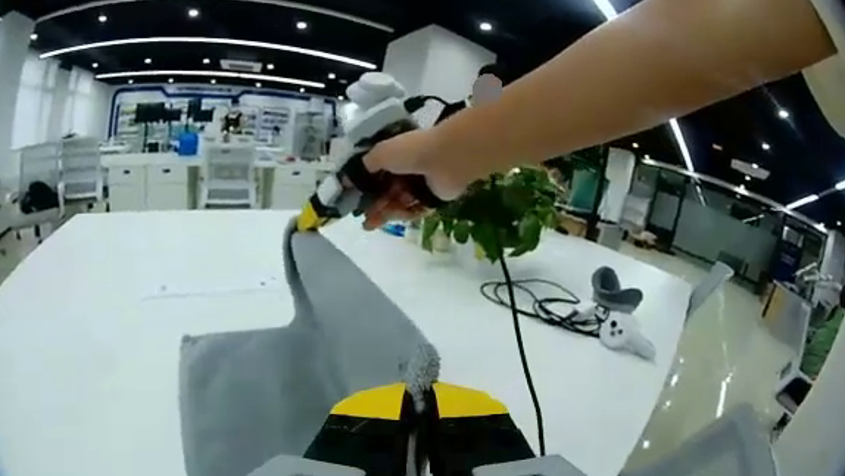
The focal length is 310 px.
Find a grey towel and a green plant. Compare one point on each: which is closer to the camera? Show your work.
Grey towel: pixel (259, 391), depth ≈ 28.3 cm
Green plant: pixel (505, 211), depth ≈ 72.7 cm
Depths: 28.3 < 72.7
Closer: grey towel
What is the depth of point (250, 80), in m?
4.882
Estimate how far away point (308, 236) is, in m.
0.346
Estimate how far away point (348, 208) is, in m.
0.331
